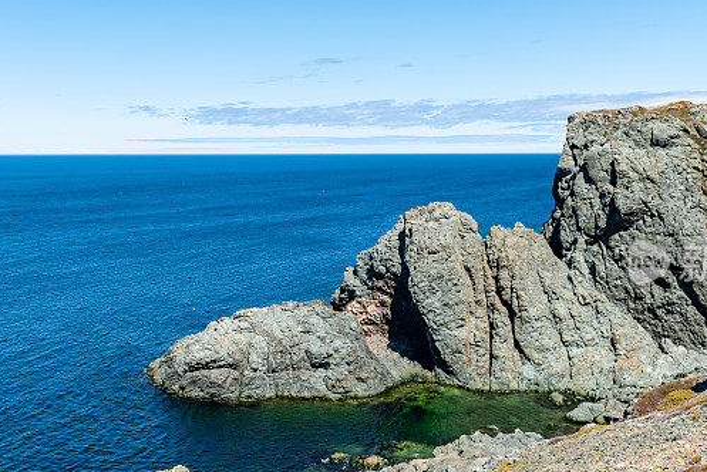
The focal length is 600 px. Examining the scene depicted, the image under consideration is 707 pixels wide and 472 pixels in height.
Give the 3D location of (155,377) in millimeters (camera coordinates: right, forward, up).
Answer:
(-24747, 75451, -17920)

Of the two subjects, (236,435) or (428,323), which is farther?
(428,323)

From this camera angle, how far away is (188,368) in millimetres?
73475

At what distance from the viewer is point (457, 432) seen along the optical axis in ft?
208

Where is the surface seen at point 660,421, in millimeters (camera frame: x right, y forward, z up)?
(24780, 46810, -15015)

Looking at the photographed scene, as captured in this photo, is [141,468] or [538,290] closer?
[141,468]

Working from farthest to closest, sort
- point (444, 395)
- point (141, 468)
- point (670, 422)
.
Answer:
1. point (444, 395)
2. point (141, 468)
3. point (670, 422)

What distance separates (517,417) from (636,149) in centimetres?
3850

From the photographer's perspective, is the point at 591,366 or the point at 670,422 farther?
the point at 591,366

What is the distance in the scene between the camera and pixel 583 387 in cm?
7184

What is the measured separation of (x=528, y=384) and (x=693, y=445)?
123 ft

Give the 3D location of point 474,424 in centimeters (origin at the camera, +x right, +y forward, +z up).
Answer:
(1348, 6525, -2103)

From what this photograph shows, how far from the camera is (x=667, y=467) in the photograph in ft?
110

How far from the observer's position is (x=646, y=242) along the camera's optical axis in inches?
2980

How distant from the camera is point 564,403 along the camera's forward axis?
69.1 m

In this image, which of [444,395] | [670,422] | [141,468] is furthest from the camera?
[444,395]

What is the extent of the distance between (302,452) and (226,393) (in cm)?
1684

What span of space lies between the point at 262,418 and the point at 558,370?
3663 cm

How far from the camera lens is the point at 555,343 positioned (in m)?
74.5

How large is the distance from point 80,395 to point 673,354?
237 feet

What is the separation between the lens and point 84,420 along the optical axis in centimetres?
6549

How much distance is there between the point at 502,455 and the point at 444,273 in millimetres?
28952

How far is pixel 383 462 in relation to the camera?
5698 cm
